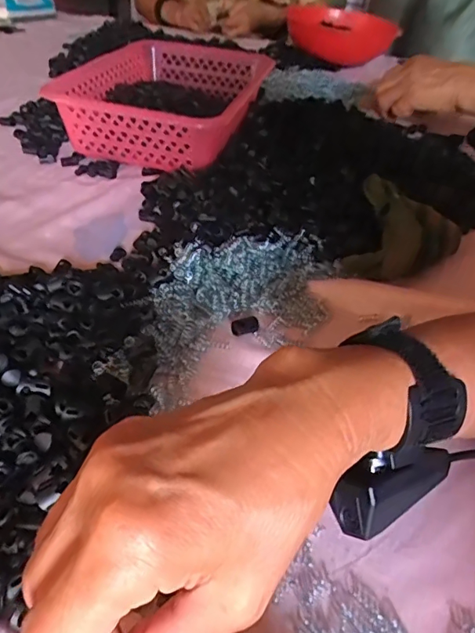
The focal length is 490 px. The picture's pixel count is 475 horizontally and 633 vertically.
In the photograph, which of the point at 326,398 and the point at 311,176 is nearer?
the point at 326,398

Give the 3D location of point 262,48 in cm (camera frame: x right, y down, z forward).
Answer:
(5.3, -57.3, 104.0)

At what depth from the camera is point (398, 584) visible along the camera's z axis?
250mm

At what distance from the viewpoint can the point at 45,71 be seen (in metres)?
0.794

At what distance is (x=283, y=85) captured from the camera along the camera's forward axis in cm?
81.0

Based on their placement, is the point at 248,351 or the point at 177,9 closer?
the point at 248,351

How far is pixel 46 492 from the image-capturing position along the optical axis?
0.812 feet

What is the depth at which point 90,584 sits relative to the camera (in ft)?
0.467

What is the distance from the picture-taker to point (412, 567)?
256mm

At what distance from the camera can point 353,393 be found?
0.194 metres

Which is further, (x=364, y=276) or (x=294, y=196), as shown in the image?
(x=294, y=196)

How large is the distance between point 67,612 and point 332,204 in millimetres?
460

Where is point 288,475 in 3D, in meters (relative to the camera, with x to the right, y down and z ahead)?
(0.018, 0.055, 0.167)

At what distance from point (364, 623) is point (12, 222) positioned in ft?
1.417

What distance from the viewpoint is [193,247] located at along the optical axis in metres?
0.414

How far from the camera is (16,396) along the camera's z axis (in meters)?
0.295

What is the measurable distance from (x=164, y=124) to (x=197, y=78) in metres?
0.245

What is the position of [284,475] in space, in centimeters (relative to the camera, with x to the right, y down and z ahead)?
(1.6, 5.5, 16.7)

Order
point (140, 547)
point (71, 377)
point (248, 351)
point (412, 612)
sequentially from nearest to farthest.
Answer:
point (140, 547)
point (412, 612)
point (71, 377)
point (248, 351)

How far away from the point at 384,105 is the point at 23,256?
492 millimetres

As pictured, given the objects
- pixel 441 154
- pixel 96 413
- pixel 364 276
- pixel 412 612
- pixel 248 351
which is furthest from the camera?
pixel 441 154

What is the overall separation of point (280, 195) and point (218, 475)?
0.396m

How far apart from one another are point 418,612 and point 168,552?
0.543 feet
